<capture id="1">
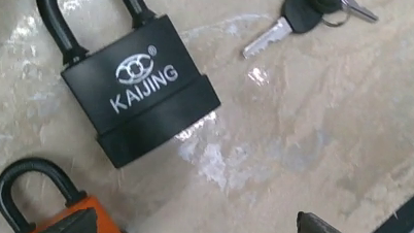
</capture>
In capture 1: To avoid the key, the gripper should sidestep left.
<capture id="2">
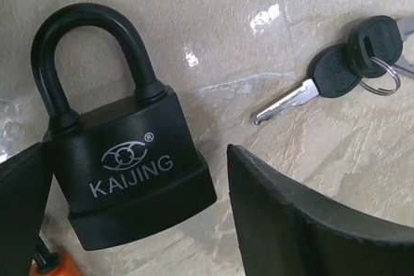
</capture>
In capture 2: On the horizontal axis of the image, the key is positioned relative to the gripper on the right.
